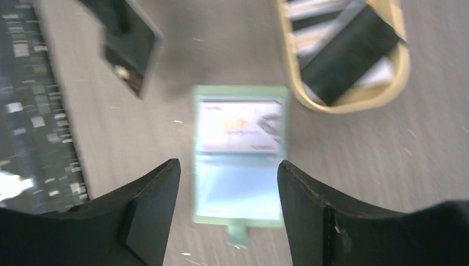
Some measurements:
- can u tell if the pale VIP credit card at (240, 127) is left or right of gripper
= right
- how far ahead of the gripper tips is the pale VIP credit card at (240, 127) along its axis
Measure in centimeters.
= 9.4
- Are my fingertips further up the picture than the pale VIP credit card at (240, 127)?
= no
